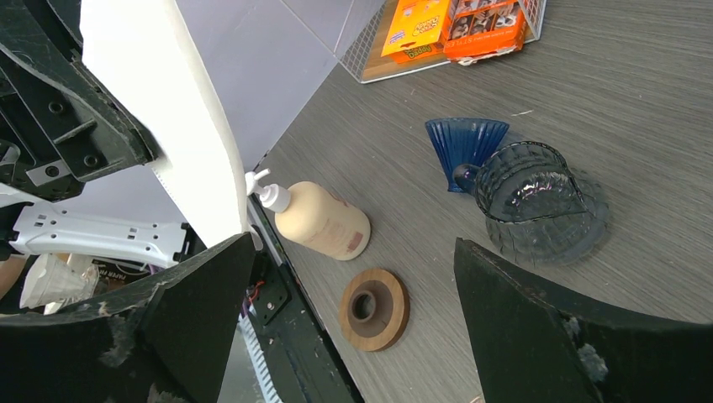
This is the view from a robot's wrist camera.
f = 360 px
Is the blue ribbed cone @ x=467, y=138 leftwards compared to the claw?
No.
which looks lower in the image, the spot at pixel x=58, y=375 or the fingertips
The spot at pixel x=58, y=375.
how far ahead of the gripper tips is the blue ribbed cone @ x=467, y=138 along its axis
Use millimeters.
About 218 millimeters.
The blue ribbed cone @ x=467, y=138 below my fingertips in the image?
No.
